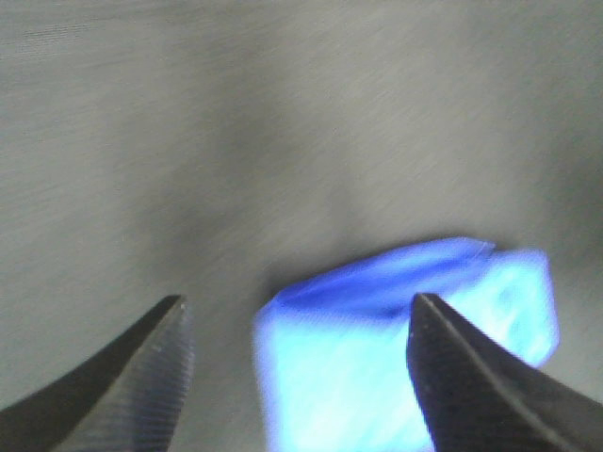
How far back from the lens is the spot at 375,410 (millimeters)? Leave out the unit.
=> 284
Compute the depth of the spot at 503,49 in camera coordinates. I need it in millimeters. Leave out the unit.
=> 343
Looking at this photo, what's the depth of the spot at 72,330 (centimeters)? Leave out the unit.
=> 28.4
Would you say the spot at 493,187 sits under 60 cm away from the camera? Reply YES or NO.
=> YES.
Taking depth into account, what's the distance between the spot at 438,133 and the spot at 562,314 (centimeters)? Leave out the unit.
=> 16.2
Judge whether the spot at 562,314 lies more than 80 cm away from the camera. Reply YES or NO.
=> NO.
